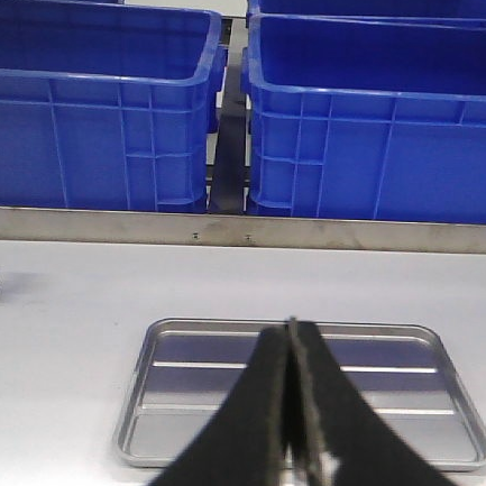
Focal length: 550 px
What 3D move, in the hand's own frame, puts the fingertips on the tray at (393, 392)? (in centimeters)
right by 7.8; down by 19.0; forward by 23.4
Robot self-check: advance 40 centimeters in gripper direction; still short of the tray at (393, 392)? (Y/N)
N
